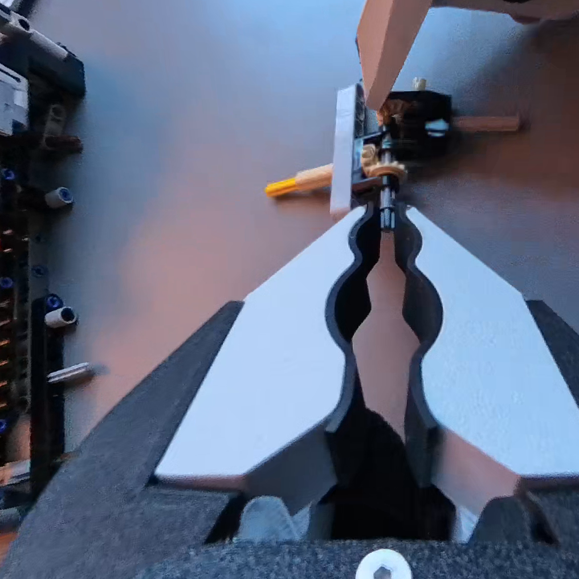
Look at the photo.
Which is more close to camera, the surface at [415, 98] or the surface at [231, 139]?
the surface at [415, 98]

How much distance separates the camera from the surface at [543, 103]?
13.4 cm

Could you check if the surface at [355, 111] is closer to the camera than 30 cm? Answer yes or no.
yes

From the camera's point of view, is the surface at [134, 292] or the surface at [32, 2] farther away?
the surface at [32, 2]

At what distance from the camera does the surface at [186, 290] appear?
19.5 cm

